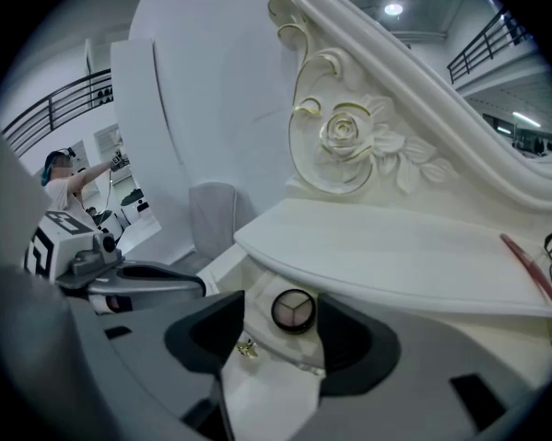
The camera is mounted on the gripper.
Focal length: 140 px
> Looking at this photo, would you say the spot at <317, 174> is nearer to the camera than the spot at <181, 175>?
yes
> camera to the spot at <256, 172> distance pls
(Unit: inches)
13.0 inches
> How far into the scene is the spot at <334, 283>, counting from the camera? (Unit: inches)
3.7 inches
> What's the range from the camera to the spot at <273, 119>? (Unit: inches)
9.1 inches
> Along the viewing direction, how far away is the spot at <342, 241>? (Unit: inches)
5.0 inches
